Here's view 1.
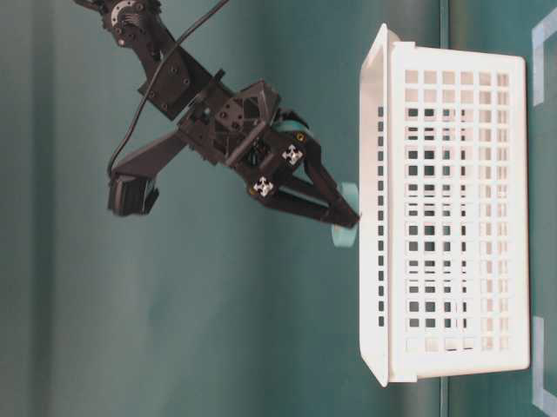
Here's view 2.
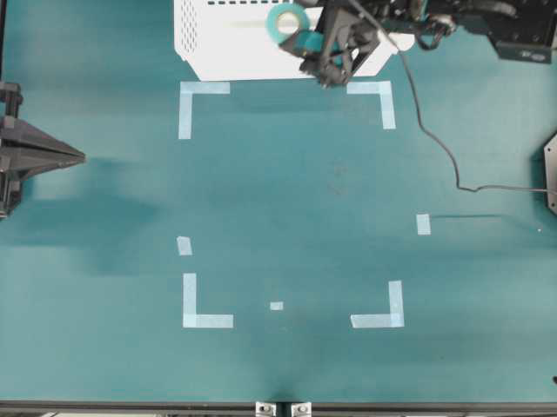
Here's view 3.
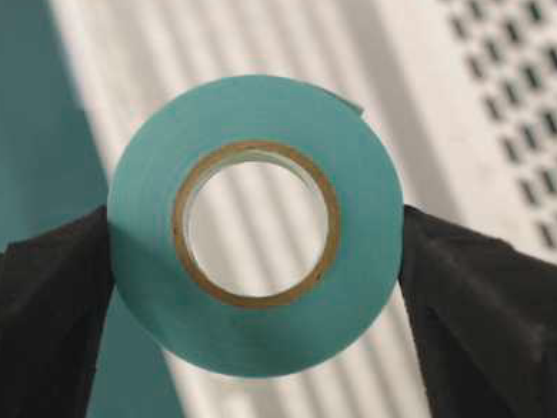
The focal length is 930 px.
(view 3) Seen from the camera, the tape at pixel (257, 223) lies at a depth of 32.4 centimeters.
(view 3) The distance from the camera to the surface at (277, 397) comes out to 31.4 centimeters.
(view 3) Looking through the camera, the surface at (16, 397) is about 10.6 centimeters away.
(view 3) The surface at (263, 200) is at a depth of 32.6 centimeters.
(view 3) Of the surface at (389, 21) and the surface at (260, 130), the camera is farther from the surface at (389, 21).
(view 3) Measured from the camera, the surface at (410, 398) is 31.7 centimeters away.
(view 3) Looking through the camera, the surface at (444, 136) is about 33.7 centimeters away.
